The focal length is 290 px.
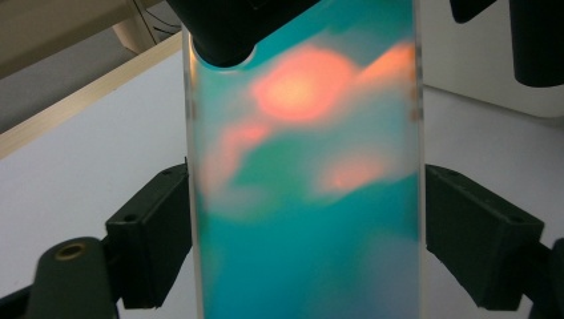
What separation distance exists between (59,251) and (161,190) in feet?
0.083

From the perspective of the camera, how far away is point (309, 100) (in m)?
0.075

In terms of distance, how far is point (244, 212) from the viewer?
0.076m

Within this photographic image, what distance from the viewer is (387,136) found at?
0.250 feet

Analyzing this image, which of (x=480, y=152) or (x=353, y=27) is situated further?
(x=480, y=152)

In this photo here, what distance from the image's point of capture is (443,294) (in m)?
0.162

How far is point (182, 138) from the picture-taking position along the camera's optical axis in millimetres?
277

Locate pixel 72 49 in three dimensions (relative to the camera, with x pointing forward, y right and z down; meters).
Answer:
(2.107, -1.544, -0.811)

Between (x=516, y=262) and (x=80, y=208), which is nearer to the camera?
(x=516, y=262)

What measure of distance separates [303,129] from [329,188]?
0.055ft

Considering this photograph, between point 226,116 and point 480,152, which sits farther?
point 480,152

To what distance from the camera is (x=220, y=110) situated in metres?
0.075

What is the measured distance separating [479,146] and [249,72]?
0.713 ft

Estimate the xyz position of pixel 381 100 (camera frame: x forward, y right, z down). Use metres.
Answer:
(0.076, 0.026, -0.016)

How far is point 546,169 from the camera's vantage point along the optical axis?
20.1cm

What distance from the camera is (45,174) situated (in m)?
0.273

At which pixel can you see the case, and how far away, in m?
(306, 200), 0.076 m

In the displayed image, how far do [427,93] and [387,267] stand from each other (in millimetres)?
232
